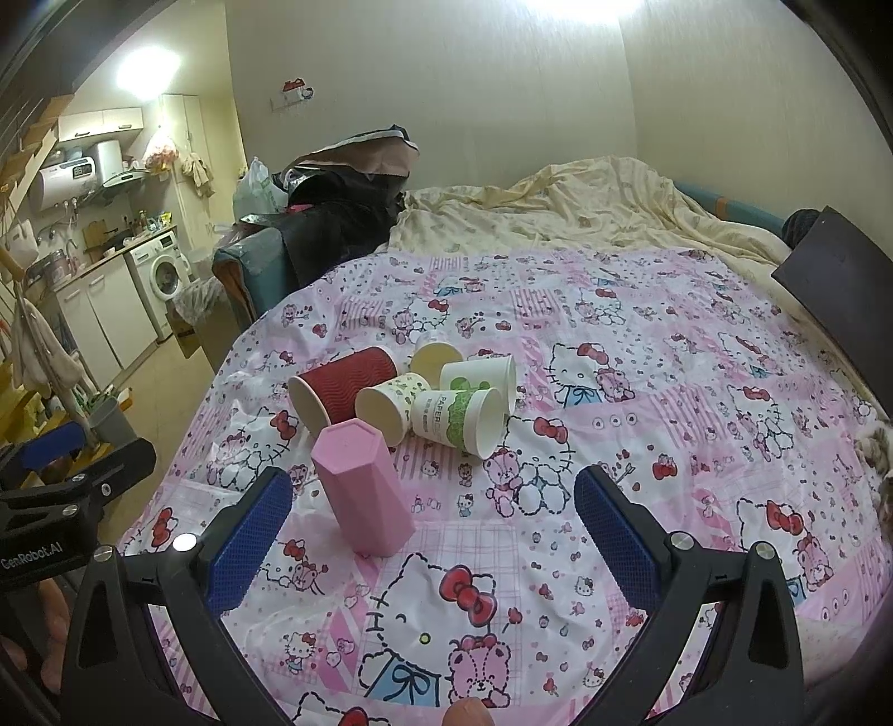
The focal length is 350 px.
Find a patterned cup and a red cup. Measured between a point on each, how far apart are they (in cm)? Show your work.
Patterned cup: pixel (460, 419), depth ≈ 32.9 cm
Red cup: pixel (323, 394), depth ≈ 36.0 cm
Difference across the image ≈ 14.6 cm
Depth difference = 36.0 - 32.9 = 3.1 cm
Distance = √(difference across the image² + depth difference²) = √(14.6² + 3.1²) = 14.9 cm
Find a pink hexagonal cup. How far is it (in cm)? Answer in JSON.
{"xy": [351, 457], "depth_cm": 22.2}
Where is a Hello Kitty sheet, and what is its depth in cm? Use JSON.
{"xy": [658, 371], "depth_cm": 40.4}
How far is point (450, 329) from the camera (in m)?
0.584
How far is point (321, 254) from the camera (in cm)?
88.1
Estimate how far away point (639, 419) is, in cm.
35.3
